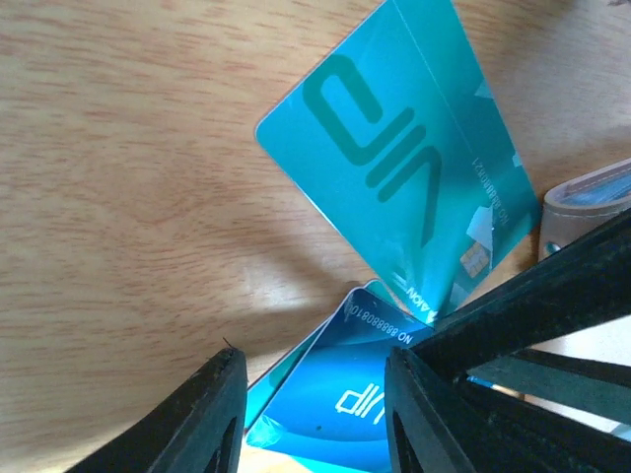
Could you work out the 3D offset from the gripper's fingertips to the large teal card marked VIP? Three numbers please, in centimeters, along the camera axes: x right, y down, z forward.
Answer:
1.8, -5.7, -0.3
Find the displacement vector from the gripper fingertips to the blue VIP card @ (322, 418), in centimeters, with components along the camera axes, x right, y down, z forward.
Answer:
0.3, 2.2, 2.0
